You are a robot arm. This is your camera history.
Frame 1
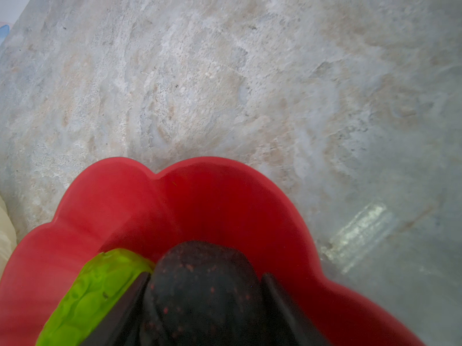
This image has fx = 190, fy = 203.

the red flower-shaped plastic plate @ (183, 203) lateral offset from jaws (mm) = 17 to the left
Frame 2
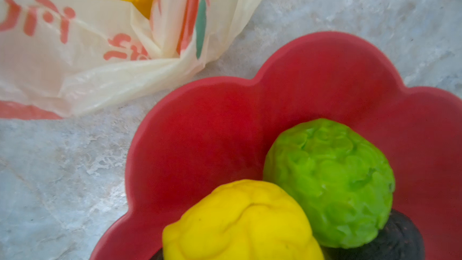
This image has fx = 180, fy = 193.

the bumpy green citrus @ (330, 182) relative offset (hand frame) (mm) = 44 to the right / 35 up / 14 forward
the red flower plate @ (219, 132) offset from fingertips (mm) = 16 to the left / 49 up / 44 forward
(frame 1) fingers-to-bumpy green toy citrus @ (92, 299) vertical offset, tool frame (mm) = 8 down
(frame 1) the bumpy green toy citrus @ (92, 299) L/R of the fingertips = left
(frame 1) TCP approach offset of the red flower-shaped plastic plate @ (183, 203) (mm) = 35
